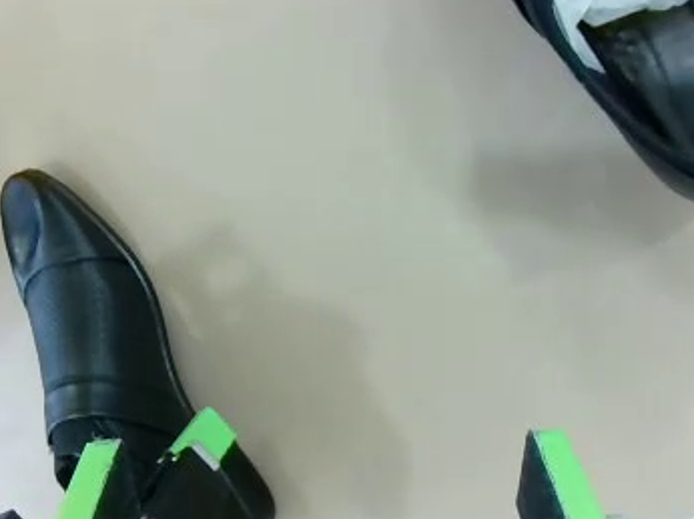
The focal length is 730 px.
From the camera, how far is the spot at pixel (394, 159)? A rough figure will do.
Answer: I'd say 35 centimetres.
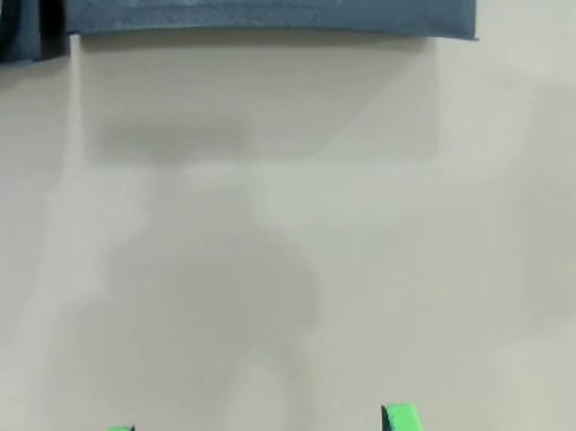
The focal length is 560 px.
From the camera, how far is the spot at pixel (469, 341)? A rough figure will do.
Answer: I'd say 37 centimetres.
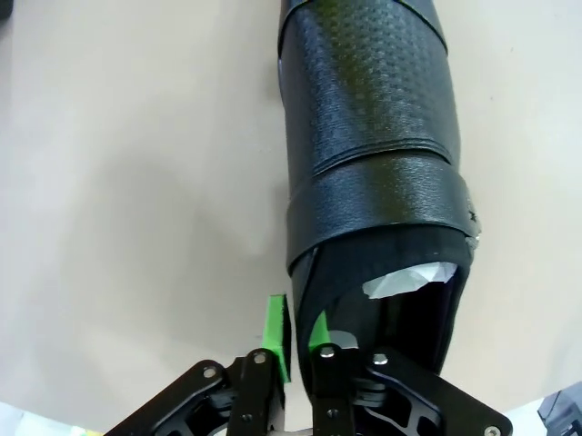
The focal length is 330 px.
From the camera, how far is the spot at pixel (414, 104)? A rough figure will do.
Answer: I'd say 10 centimetres.
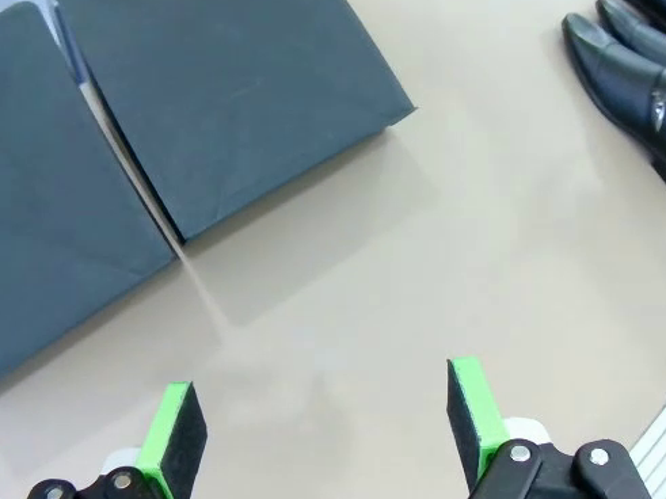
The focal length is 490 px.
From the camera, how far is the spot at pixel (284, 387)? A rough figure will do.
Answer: I'd say 37 centimetres.
